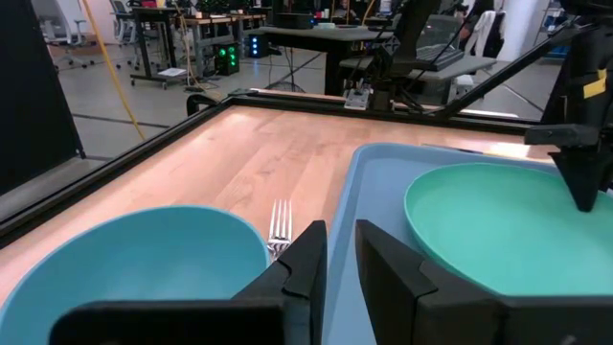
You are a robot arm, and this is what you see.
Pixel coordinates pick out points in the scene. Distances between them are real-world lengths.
The direct distance between pixel column 90, row 219 and pixel column 376, row 238 works out to 0.403 m.
Pixel column 61, row 63 and pixel column 91, row 181 sit about 6.039 m from each other.
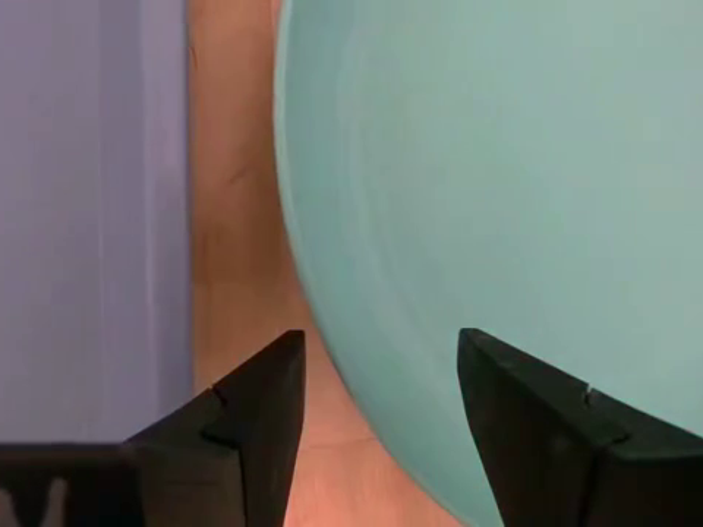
The direct distance between pixel column 129, row 379 and pixel column 13, row 423 works out to 0.029 m.
Pixel column 3, row 237 and pixel column 539, row 483 sit about 0.124 m from each other.
